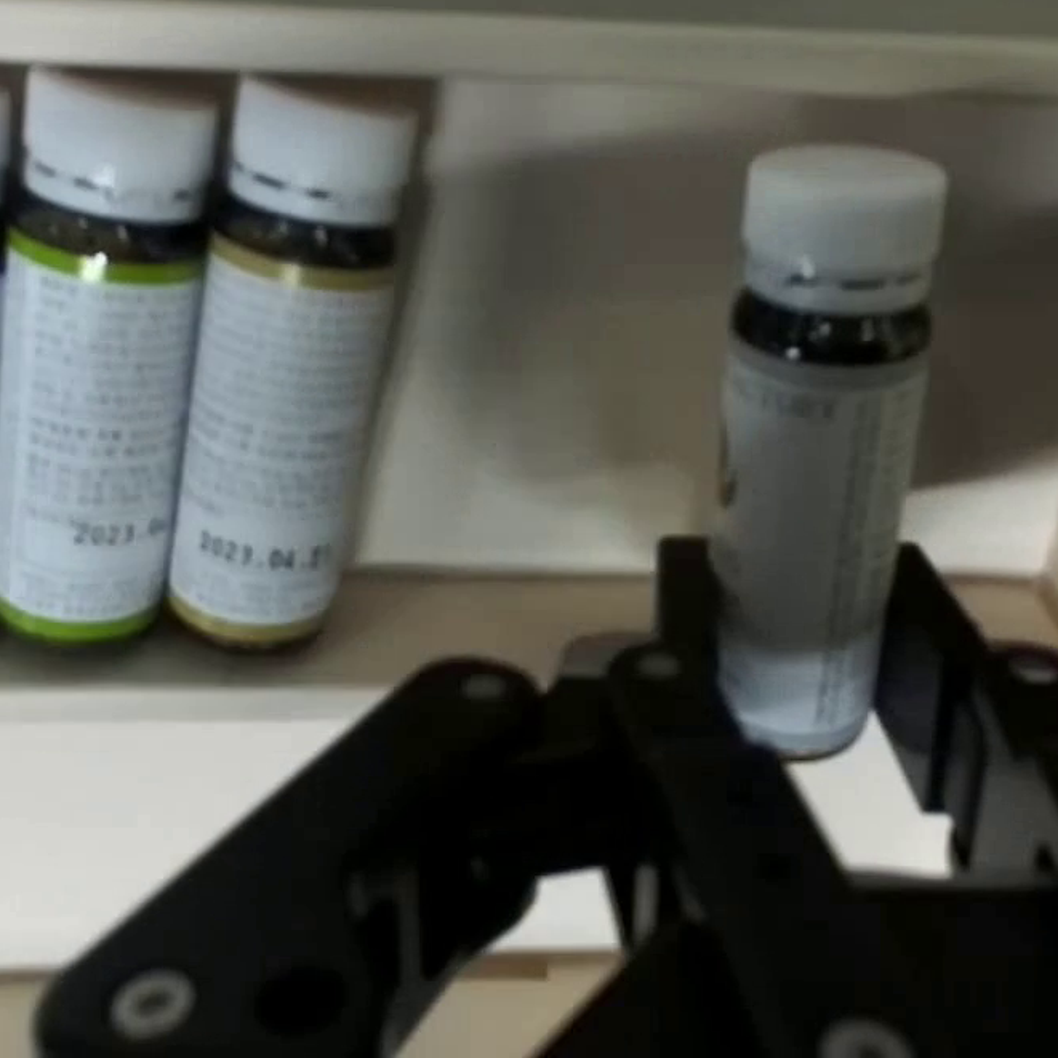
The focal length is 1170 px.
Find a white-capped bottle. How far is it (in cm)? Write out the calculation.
Location: (828, 436)
Edge pixels: (720, 441), (914, 462)
Span in the image = √((914 - 720)² + (462 - 441)²) = 195 px
Real span ≈ 2.4 cm
Distance = focal length × real span / span in the image = 1170 × 2.4 / 195 = 14.4 cm
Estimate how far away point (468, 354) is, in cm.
17.3
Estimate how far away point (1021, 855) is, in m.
0.109
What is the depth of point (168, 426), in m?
0.161
